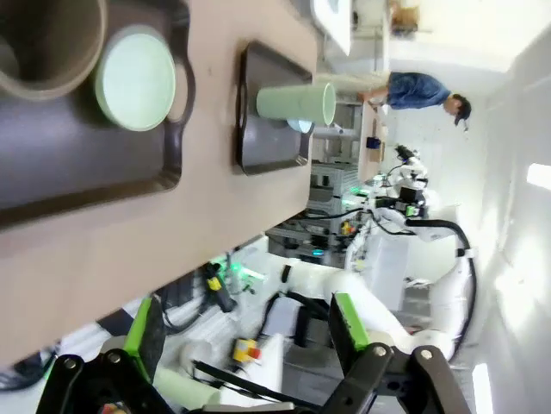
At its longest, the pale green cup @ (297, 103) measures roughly 0.18 m.
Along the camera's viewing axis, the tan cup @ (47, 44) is 0.19 m out.
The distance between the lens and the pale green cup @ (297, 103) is 0.61 m.
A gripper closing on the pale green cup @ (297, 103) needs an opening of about 0.08 m.
